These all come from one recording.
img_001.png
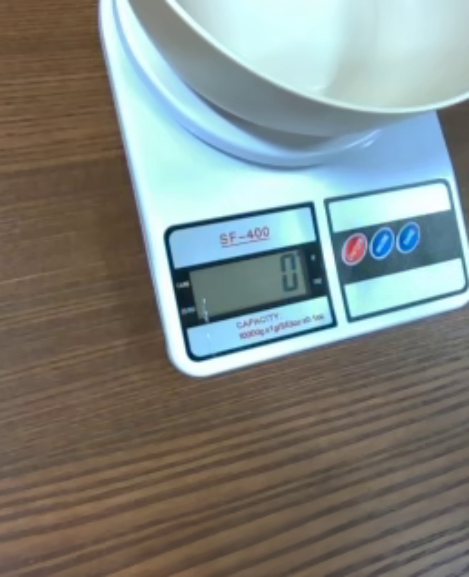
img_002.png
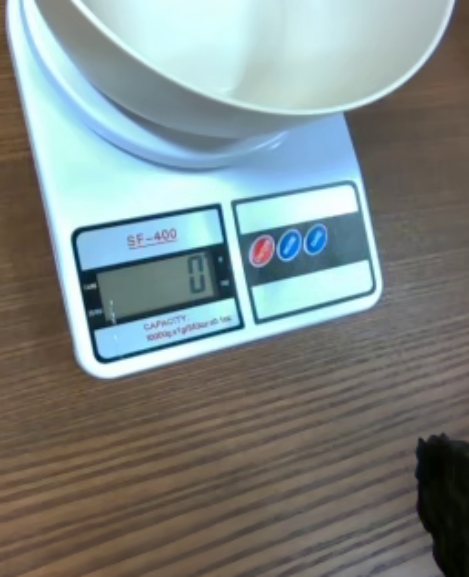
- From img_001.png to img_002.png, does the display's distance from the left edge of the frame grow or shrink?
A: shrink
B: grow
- A
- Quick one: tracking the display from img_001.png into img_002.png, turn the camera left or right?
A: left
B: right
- A
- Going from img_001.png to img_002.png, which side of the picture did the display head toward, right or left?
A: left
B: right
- A
